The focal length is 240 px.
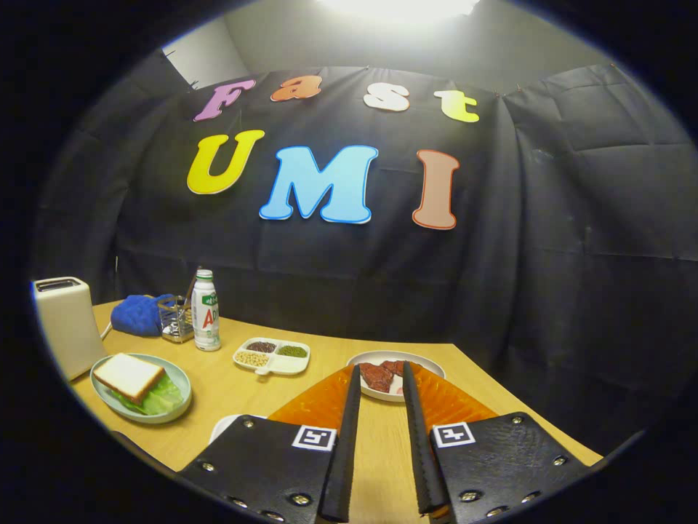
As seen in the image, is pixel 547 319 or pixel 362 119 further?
pixel 362 119

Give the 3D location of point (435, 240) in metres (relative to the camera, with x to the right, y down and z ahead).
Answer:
(0.247, -0.073, 0.648)

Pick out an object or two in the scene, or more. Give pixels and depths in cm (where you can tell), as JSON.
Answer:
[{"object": "clear holder", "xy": [177, 319]}, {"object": "white bottle", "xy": [204, 311], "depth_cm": 42.4}, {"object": "blue cloth", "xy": [137, 315]}, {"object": "cream toaster", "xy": [64, 323]}, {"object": "pale green plate", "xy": [105, 399]}, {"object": "white plate", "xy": [428, 363]}]

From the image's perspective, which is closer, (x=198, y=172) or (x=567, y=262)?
(x=567, y=262)

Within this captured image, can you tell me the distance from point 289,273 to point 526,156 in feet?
2.950

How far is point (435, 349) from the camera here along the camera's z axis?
56.3 cm

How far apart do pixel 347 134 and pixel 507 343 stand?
0.931 metres

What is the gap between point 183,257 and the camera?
2.240 ft

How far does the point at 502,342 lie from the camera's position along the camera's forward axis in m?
0.586

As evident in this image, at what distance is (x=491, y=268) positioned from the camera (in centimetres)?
61.6

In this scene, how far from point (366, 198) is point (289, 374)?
541mm

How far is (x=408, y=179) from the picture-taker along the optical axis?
0.653 m

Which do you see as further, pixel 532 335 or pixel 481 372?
pixel 532 335

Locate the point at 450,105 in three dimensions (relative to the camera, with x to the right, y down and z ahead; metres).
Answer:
(0.359, -0.711, 0.666)

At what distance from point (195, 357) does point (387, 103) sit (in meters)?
1.035

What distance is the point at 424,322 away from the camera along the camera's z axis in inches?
25.46

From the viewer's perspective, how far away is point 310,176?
0.665m

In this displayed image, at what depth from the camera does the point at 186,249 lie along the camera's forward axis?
683 millimetres
